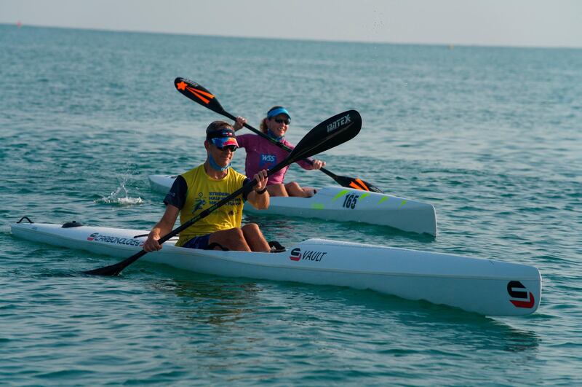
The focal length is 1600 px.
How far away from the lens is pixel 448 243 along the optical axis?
831 inches

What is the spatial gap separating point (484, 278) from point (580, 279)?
3764mm

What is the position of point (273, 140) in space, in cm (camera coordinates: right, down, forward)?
(-25, -76, 2287)

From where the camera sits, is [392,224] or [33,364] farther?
[392,224]

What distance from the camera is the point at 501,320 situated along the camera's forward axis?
14.6 m

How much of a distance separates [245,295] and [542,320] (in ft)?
9.38

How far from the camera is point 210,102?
2384cm

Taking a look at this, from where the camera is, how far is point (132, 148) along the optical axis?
3672 centimetres

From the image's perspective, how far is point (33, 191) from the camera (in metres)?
25.5

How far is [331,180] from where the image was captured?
31.8 metres

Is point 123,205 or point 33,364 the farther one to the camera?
point 123,205

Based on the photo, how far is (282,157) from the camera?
930 inches

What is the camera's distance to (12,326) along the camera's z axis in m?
13.5

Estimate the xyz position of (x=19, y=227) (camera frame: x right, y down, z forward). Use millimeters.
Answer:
(-3342, 421, 19687)

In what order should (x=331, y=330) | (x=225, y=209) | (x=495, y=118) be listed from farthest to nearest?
(x=495, y=118), (x=225, y=209), (x=331, y=330)

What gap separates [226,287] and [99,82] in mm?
64424

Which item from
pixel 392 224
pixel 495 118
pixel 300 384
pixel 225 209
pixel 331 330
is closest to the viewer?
pixel 300 384

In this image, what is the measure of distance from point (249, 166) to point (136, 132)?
19.5m

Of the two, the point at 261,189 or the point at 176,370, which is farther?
the point at 261,189

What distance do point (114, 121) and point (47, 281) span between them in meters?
31.6

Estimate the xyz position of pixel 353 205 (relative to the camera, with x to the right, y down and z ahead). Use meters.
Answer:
(0.93, 0.17, 23.56)

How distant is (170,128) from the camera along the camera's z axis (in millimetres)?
45562

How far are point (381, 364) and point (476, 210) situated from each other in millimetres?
13379
